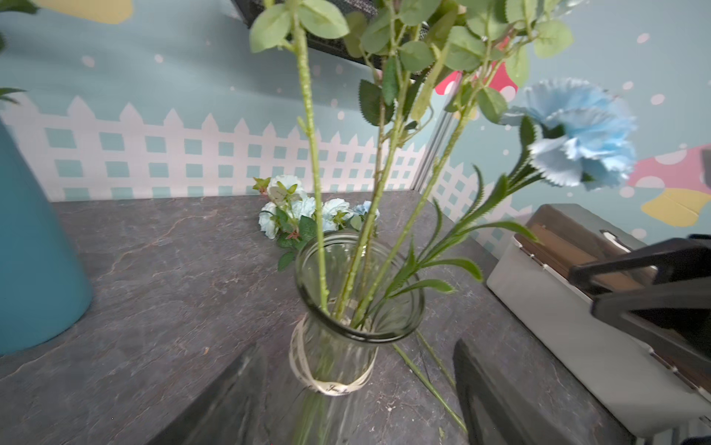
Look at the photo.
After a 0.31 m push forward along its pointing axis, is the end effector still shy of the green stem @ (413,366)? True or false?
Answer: false
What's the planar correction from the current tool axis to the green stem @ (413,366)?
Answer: 0.082 m to the right, then 0.268 m down
